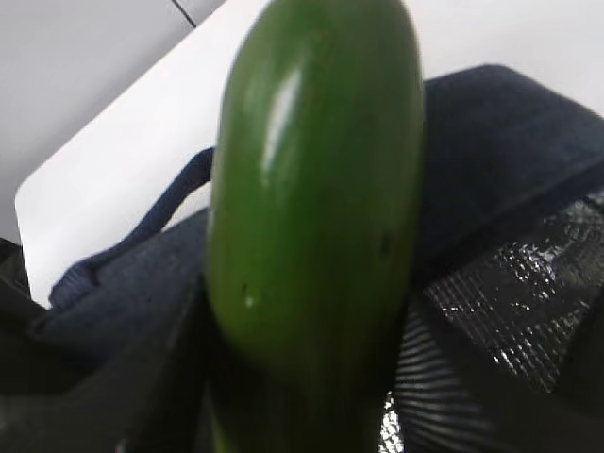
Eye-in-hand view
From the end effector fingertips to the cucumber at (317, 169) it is 0.050 metres.
